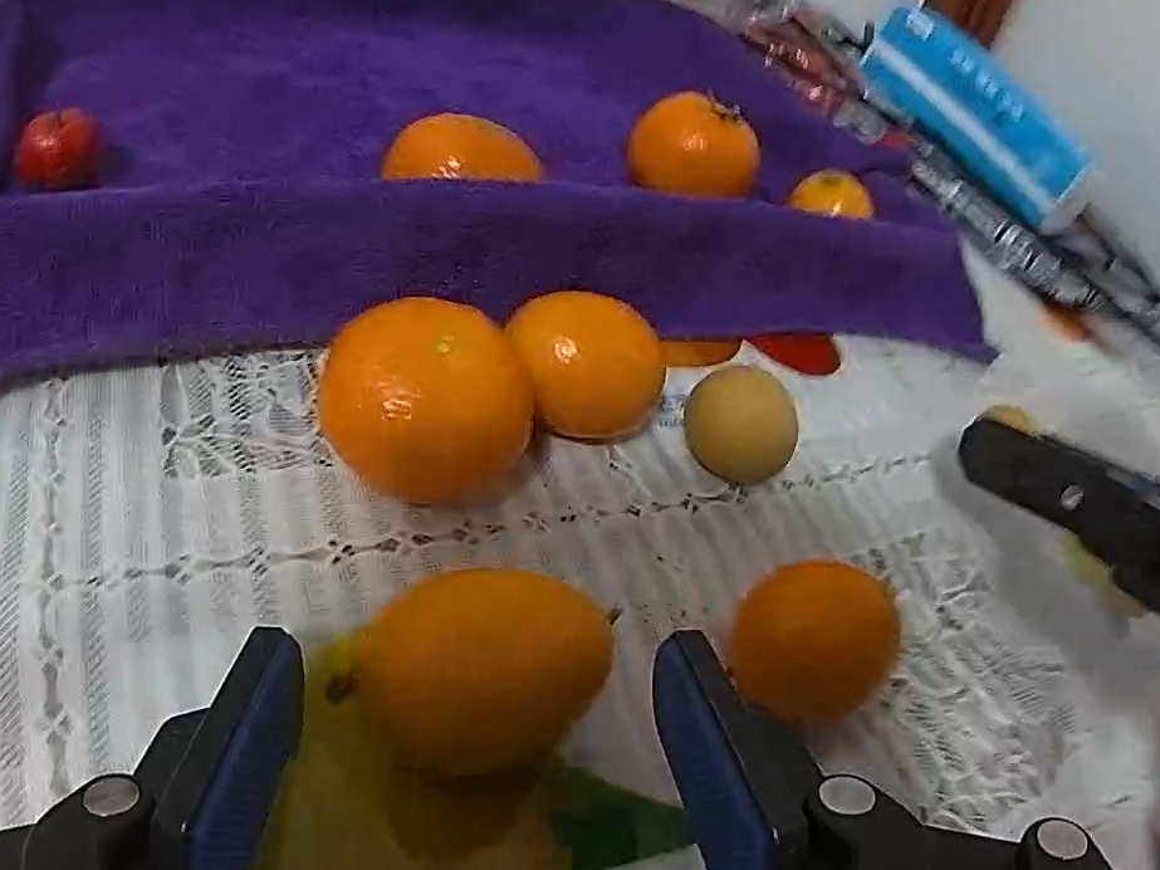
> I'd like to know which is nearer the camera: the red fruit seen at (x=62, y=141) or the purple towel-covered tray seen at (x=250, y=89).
The red fruit, it seems.
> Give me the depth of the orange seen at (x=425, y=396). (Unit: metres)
Roughly 0.133m from the viewpoint.
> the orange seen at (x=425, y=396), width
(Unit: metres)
roughly 0.039m
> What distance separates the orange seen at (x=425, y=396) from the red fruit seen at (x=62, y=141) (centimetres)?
It comes to 13.1cm.
